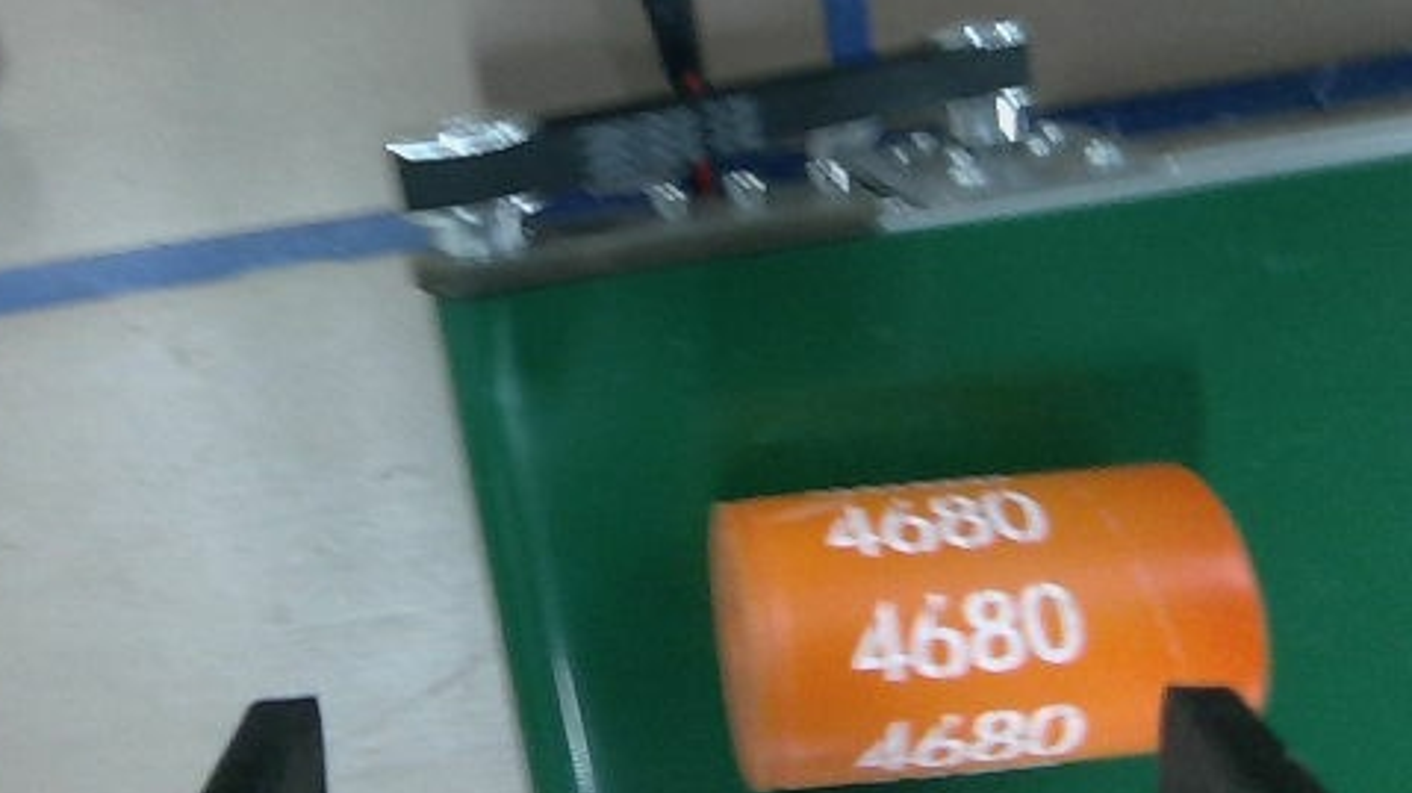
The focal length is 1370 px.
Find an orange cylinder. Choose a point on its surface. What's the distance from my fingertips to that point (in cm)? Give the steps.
Where the fingertips would meet: pixel (730, 722), depth ≈ 16.0 cm
Orange cylinder: pixel (974, 623), depth ≈ 21.5 cm
Forward = object depth - fingertip depth = 21.5 - 16.0 = 5.5 cm
Right of the fingertips ≈ 4.3 cm
Down from the fingertips ≈ 0.4 cm
Distance = √(forward² + right² + down²) = √(5.5² + 4.3² + 0.4²) = 7.0 cm
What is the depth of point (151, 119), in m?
0.295
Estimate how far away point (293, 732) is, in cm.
13.6
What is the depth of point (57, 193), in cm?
29.7
